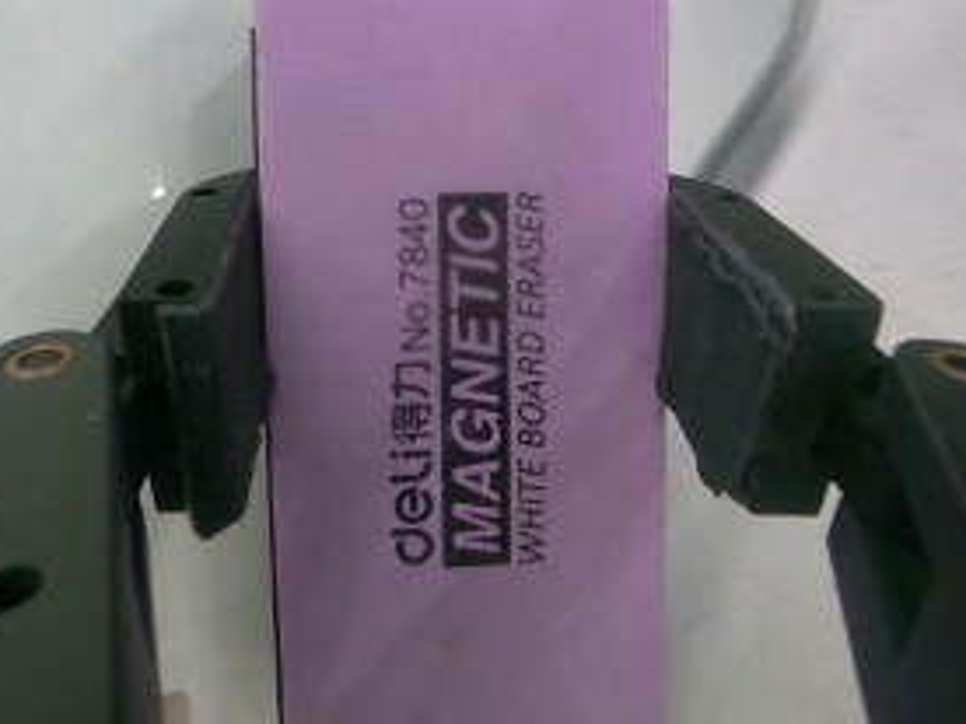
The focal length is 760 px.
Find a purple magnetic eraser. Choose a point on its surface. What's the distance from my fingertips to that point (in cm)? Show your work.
Where the fingertips would meet: at (443, 271), depth ≈ 10.8 cm
Purple magnetic eraser: at (463, 40), depth ≈ 8.9 cm
Ahead = object depth - fingertip depth = 8.9 - 10.8 = -1.9 cm
Right of the fingertips ≈ 0.2 cm
Down from the fingertips ≈ -2.7 cm
Total distance = sqrt(ahead^2 + right^2 + down^2) = sqrt((-1.9)^2 + 0.2^2 + (-2.7)^2) = 3.3 cm
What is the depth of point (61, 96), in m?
0.155
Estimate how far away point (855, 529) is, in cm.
7.2
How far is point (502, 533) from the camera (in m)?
0.095
